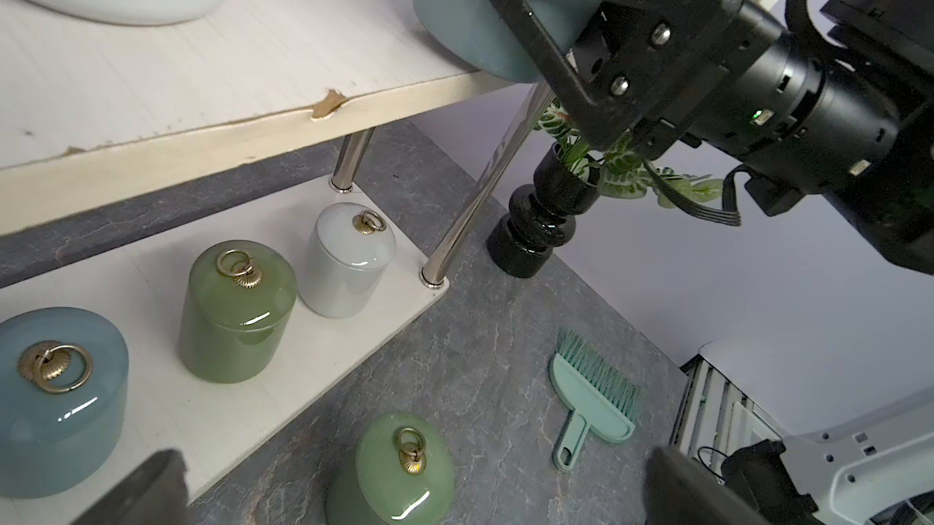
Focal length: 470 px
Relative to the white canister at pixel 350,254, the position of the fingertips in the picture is lower.
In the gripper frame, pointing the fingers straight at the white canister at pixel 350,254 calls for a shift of 1.8 in left and 4.7 in down.
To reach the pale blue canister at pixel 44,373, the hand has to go left.
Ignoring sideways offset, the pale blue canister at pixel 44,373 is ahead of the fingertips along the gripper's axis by 4.5 in.
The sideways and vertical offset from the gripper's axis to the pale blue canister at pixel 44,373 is 7.2 in left and 3.5 in down.
